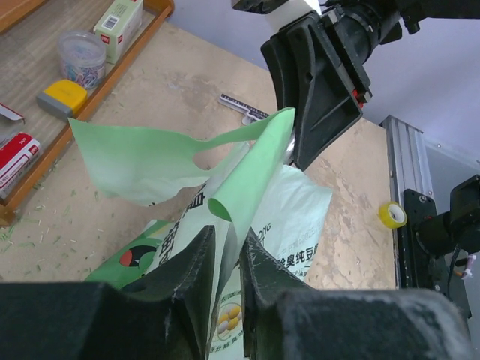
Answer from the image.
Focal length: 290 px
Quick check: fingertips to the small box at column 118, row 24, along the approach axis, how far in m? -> about 0.391m
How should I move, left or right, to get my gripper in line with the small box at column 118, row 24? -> left
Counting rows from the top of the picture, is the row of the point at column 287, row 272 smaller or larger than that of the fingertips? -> larger
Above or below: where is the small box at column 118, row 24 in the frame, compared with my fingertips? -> above
